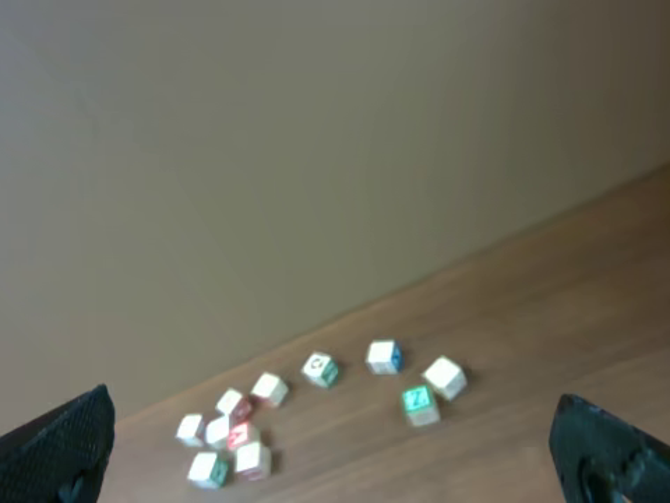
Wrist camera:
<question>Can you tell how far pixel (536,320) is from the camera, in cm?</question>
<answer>55.1</answer>
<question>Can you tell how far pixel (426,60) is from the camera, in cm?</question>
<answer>51.4</answer>
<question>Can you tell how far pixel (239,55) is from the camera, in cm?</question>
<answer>47.8</answer>
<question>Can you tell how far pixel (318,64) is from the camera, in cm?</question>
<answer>49.7</answer>
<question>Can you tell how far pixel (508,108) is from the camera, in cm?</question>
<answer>56.3</answer>
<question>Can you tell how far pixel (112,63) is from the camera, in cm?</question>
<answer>46.2</answer>
